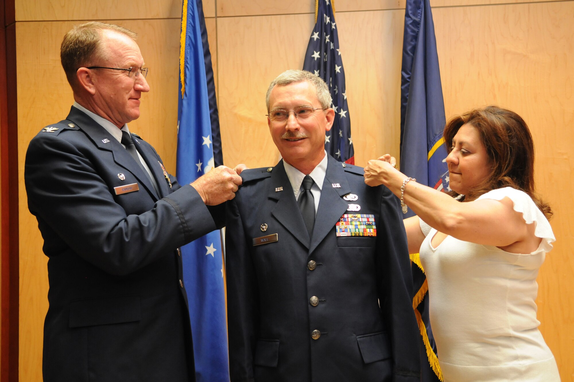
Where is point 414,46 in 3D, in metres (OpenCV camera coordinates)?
(0.89, -1.01, 3.30)

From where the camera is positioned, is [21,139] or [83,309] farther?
[21,139]

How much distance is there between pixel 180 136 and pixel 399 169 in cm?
155

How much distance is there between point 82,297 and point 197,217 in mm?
502

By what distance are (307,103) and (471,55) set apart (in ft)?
6.58

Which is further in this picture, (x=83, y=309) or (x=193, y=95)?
(x=193, y=95)

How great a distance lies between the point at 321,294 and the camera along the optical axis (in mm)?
1702

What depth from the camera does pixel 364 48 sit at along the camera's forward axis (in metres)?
3.41

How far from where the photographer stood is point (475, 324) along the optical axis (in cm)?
176

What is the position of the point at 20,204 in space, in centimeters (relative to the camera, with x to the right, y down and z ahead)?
(-191, 10, 338)

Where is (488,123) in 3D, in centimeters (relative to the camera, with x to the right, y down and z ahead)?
(80, -27, 187)

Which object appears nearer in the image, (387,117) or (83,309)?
(83,309)

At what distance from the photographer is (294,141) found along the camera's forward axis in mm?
1895

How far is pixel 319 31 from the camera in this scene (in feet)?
10.9

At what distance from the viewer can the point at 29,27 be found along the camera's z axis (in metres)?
3.44

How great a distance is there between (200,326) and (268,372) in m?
1.49

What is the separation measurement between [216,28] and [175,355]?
2.46 meters

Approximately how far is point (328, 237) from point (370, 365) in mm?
474

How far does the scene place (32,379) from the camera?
11.1ft

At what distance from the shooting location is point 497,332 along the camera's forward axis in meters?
1.72

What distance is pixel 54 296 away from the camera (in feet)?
5.81
